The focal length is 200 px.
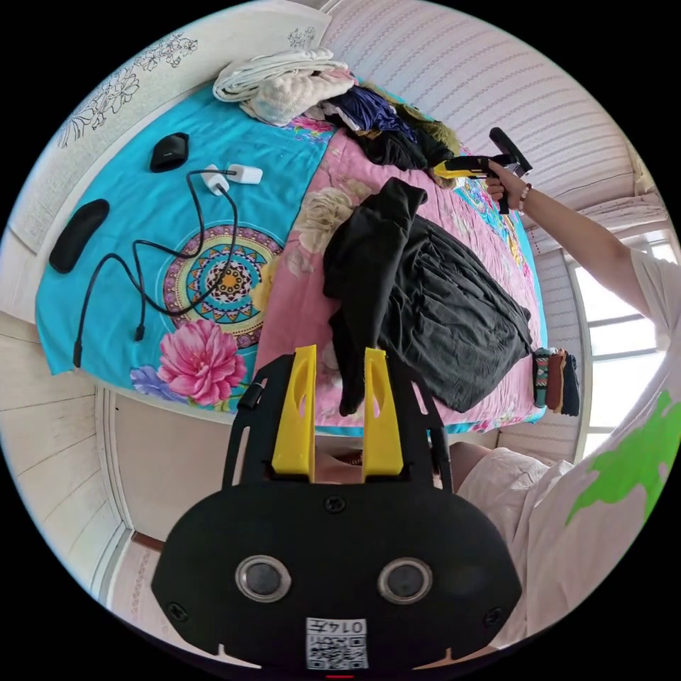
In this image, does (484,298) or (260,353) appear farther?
(484,298)

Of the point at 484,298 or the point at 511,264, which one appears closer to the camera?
the point at 484,298

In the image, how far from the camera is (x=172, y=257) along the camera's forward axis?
0.25 metres

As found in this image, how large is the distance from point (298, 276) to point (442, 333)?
1.248 feet

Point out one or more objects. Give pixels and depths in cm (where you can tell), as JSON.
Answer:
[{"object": "turquoise sheet", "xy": [106, 284]}, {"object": "black short sleeve shirt", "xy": [425, 298], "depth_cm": 43.5}, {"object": "pink quilt", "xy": [298, 313], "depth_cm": 33.1}]

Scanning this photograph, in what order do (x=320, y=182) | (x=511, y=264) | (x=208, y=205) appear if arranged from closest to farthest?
1. (x=208, y=205)
2. (x=320, y=182)
3. (x=511, y=264)

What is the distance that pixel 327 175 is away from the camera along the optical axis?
0.40m

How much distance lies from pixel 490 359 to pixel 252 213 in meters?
0.81

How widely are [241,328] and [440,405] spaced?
0.50m

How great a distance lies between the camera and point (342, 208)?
41.1 centimetres

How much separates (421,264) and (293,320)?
364 mm

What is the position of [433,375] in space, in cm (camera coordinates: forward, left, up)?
(45.9, -22.5, -6.9)

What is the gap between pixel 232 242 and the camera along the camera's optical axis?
29.4 cm

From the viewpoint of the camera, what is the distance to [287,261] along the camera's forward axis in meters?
0.33

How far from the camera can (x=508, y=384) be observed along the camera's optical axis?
735mm

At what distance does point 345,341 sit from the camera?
0.34 m

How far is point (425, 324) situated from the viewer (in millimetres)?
438

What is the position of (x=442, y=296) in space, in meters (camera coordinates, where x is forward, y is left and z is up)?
(0.468, -0.257, 0.131)
